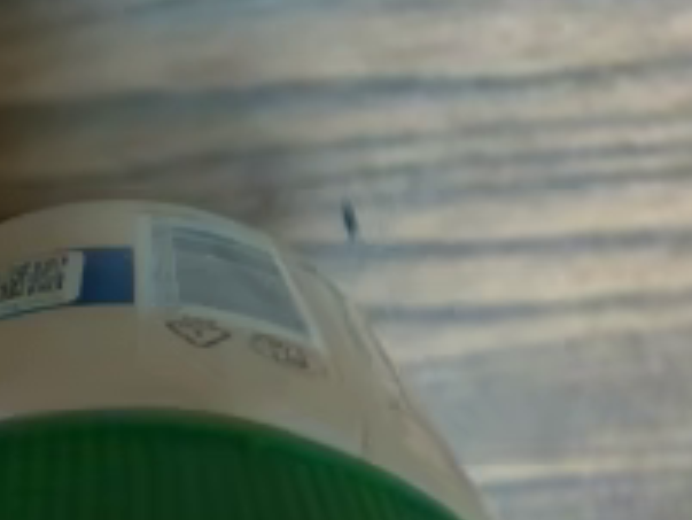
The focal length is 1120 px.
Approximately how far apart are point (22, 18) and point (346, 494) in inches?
3.60

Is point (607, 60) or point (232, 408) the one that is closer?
point (232, 408)

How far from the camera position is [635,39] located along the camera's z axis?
0.526 feet

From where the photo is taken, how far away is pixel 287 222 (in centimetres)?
15.3

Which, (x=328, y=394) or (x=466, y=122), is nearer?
(x=328, y=394)

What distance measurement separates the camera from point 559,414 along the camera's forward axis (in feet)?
0.57

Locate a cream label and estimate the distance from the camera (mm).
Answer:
(53, 297), 85 mm

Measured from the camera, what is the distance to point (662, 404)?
179 millimetres

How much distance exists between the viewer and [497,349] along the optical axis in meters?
0.17

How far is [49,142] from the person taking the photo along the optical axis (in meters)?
0.14

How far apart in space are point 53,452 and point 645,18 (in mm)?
119

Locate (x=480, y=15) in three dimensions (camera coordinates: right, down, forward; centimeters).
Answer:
(1.6, -3.1, 15.3)

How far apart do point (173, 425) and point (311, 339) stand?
0.080 feet

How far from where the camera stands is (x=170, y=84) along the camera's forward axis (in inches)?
5.63

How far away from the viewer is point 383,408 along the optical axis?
0.280 ft

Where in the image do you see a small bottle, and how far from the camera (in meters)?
(132, 339), 0.077 meters

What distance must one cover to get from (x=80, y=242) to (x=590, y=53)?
85 mm

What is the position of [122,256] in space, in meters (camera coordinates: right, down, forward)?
(-0.019, 0.000, 0.095)
